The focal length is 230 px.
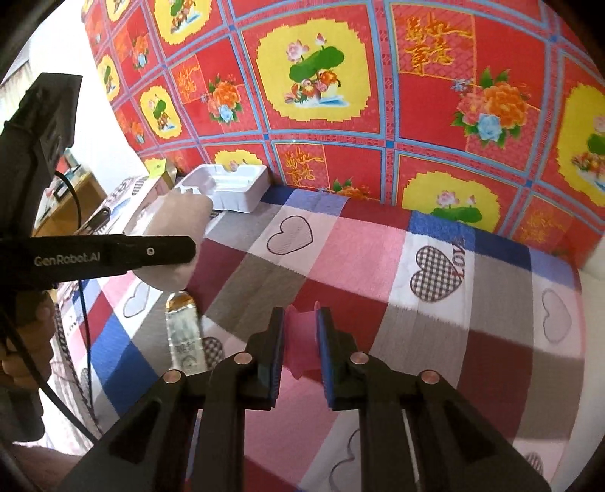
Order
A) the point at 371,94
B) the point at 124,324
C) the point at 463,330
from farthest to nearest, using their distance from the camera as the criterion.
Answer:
the point at 124,324 → the point at 371,94 → the point at 463,330

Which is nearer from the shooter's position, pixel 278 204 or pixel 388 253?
pixel 388 253

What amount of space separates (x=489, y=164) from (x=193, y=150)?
408mm

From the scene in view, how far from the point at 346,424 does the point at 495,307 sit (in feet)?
0.50

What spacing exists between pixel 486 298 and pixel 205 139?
1.318 feet

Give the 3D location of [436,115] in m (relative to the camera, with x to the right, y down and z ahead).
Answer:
(0.116, -0.119, 0.151)

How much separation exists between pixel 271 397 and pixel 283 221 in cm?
22.0

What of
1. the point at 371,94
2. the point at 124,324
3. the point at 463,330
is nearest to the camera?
the point at 463,330

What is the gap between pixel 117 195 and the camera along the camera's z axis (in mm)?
481

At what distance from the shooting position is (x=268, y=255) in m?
0.24

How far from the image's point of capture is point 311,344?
10.4cm

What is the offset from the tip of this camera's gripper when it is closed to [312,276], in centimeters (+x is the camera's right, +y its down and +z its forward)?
(0.8, -1.5, 8.2)

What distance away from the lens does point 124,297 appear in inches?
9.74

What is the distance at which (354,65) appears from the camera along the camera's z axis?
0.15 m

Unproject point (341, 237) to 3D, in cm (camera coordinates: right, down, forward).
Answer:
(3.9, -1.6, 23.2)

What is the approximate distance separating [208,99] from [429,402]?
1.137ft

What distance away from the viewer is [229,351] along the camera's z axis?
0.588 ft

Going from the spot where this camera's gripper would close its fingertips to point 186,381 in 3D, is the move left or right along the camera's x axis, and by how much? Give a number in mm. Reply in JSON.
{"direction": "left", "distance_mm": 41}

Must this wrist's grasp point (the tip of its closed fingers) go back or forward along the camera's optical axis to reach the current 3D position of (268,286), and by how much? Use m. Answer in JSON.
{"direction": "forward", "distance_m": 0.085}

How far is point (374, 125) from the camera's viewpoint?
192 mm

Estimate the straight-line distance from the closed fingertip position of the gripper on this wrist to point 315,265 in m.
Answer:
0.09

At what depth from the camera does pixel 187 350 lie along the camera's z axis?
183 mm

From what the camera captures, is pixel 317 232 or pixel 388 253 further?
pixel 317 232

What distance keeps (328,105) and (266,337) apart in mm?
211

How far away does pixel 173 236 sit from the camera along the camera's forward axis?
13.8 cm

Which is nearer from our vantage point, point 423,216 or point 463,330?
point 463,330

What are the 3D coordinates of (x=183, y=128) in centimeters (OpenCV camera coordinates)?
(-19.2, -19.9, 30.1)
